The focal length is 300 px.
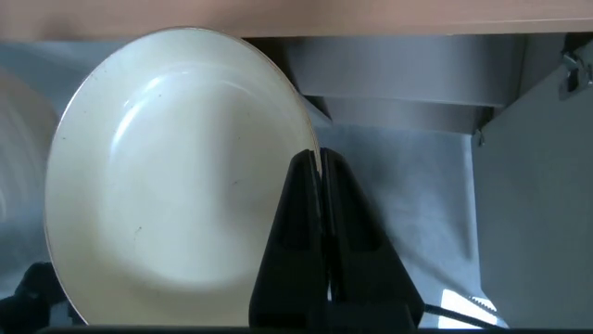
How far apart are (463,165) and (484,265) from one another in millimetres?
320

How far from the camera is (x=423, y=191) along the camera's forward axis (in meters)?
0.960

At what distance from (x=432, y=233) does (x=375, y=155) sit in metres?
0.300

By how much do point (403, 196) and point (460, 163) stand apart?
195 mm

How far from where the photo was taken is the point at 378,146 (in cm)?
101.7

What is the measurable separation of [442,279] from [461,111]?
50.4 centimetres

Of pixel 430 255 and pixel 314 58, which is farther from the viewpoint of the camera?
pixel 430 255

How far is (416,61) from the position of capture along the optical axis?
1.908 ft

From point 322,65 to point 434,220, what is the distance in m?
0.610

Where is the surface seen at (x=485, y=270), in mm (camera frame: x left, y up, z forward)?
(-448, -244, 707)

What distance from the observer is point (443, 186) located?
3.088 ft

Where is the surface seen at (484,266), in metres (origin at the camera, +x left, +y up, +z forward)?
(-0.454, -0.241, 0.724)

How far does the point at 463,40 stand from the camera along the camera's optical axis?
0.551 m

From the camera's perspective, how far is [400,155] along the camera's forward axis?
99.0 cm

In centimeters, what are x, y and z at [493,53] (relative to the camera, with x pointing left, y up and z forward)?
(-35.0, 19.9, 53.2)

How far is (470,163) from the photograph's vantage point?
0.918 meters

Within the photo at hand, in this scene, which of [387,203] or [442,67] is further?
[387,203]

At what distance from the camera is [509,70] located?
51.8 centimetres

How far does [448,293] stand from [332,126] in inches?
25.25

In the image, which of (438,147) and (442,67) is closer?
(442,67)

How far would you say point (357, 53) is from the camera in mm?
627
